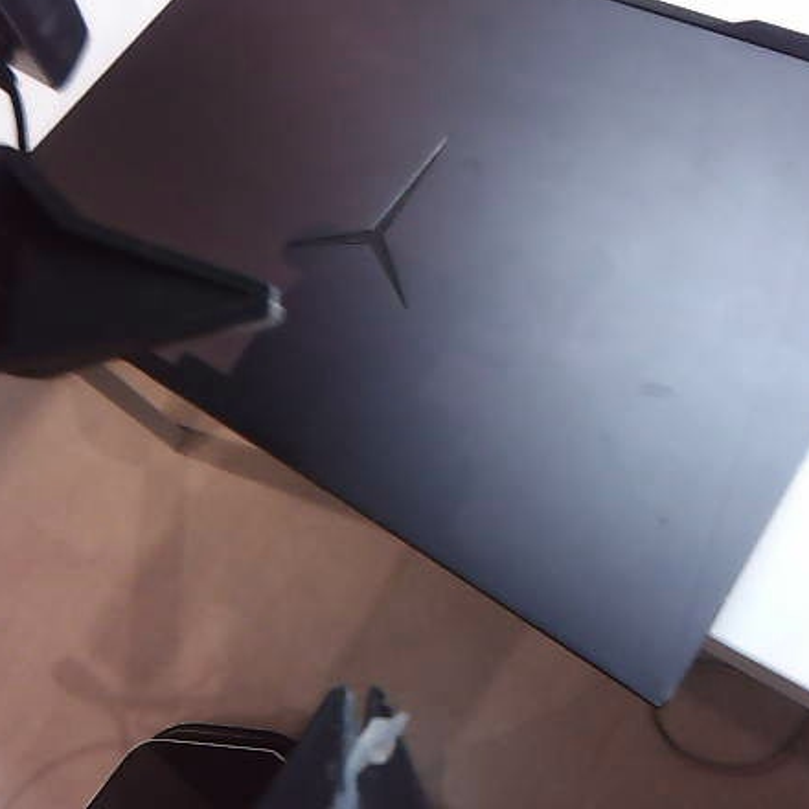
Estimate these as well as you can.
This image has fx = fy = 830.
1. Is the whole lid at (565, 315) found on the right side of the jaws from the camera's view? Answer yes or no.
yes
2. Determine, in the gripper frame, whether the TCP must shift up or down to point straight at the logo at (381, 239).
down
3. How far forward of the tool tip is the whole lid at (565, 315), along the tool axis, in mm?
206 millimetres
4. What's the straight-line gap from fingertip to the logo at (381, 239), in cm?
26.0 centimetres
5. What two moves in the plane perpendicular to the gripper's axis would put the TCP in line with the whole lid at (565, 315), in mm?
54 millimetres to the right, then 61 millimetres down
